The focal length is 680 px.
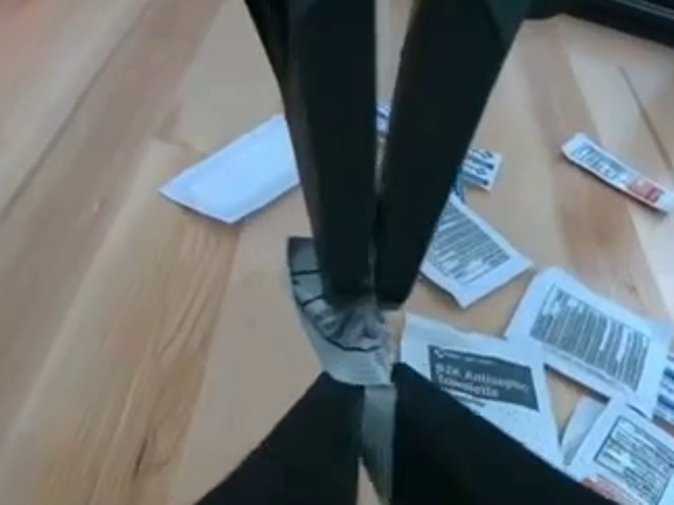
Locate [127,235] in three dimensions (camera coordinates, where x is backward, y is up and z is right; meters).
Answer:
(-0.235, 0.006, -0.074)

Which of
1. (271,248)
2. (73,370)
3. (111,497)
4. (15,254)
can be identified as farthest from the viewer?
(271,248)

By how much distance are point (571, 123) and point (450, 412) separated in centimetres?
34.8

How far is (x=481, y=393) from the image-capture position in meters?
0.22

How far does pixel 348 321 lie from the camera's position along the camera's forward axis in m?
0.10

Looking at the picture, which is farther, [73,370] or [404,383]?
[73,370]

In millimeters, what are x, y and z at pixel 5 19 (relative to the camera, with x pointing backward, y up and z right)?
(-314, 110, -157)

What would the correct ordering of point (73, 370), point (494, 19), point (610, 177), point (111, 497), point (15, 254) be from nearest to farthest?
point (494, 19)
point (111, 497)
point (73, 370)
point (15, 254)
point (610, 177)

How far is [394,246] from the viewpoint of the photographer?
0.341 feet

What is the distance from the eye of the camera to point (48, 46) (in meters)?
0.31

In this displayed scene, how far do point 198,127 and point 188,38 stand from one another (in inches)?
3.17

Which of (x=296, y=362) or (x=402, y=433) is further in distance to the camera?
(x=296, y=362)

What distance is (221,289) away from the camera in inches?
9.00

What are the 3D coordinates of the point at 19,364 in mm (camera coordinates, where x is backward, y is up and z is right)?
(-186, -32, -90)

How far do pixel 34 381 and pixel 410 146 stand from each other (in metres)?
0.14

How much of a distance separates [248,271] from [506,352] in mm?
96

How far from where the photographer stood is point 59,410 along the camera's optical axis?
17.9 cm

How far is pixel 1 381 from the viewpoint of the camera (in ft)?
0.59

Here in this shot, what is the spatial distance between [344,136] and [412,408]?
0.134ft

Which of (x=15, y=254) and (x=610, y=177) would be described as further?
(x=610, y=177)

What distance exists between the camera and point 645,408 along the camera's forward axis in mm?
239

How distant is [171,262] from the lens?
23.1 cm

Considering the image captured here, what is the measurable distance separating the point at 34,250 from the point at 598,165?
0.932 feet
